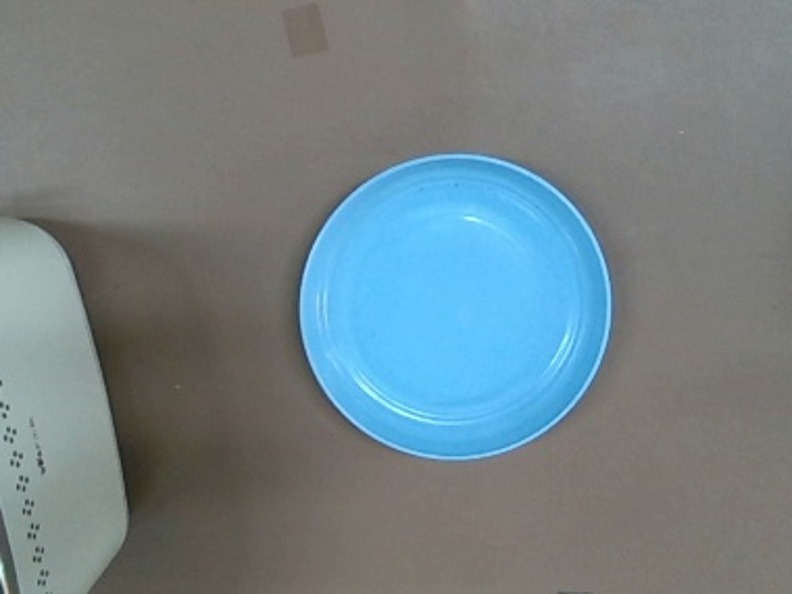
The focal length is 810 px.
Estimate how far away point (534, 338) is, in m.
0.533
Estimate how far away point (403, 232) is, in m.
0.523
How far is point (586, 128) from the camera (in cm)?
51.8
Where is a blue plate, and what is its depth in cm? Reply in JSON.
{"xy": [457, 290], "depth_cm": 53.0}
